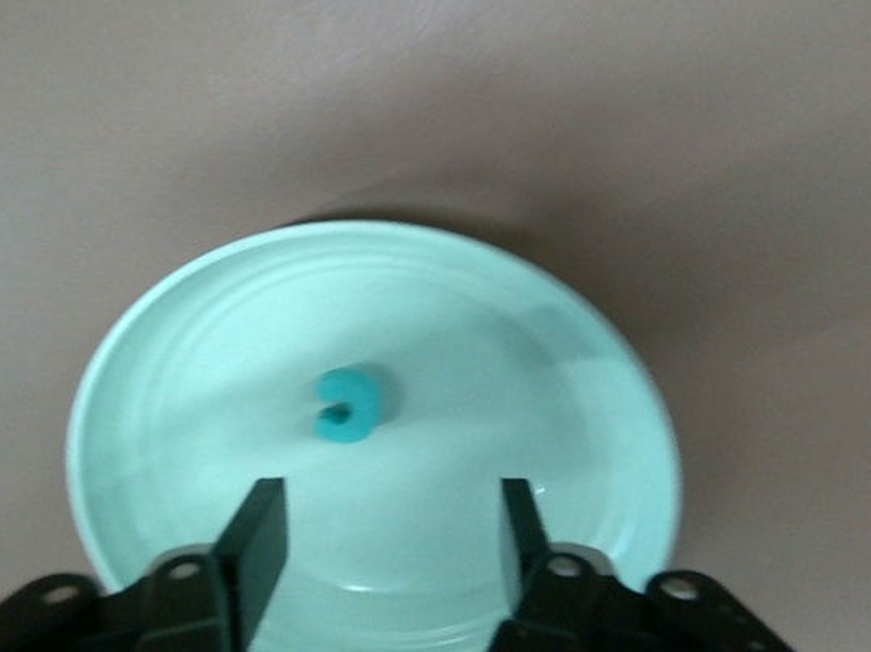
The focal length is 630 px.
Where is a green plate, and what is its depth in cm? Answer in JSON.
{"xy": [555, 363], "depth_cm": 19.7}
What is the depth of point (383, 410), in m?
0.211
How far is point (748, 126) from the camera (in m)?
0.183
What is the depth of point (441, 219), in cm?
19.4
